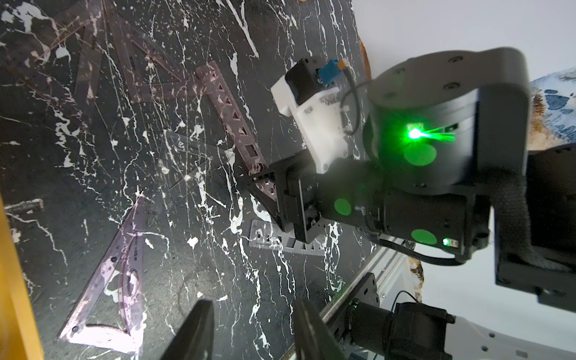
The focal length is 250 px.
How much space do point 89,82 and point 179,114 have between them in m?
0.079

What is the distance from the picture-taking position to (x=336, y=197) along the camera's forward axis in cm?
23.4

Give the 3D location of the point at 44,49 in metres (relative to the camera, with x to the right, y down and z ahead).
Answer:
(-0.184, -0.093, 0.161)

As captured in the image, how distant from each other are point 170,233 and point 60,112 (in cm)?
12.9

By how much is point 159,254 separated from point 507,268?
0.256m

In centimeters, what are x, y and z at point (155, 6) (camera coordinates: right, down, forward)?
(-13.3, -16.4, 22.7)

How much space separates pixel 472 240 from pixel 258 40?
0.310 meters

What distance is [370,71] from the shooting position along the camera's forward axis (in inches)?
24.23

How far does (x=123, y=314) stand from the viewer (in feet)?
0.627

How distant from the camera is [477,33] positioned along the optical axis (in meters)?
0.501

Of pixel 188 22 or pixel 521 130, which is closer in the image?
pixel 521 130

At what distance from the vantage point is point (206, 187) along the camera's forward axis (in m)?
0.257

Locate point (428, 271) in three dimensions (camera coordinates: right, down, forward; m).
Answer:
(0.339, 0.211, 0.668)

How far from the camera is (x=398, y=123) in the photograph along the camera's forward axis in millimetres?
151

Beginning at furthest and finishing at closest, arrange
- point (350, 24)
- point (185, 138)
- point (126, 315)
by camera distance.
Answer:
point (350, 24) > point (185, 138) > point (126, 315)

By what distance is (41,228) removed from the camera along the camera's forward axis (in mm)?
155

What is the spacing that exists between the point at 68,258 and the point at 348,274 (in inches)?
16.25

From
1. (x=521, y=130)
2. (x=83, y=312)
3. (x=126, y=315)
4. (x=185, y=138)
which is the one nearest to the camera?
(x=521, y=130)

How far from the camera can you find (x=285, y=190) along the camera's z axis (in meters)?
0.244

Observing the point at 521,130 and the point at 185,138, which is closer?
the point at 521,130

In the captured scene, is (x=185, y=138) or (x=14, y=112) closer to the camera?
(x=14, y=112)

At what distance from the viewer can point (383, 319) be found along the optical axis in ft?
1.356

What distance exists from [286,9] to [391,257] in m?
0.530
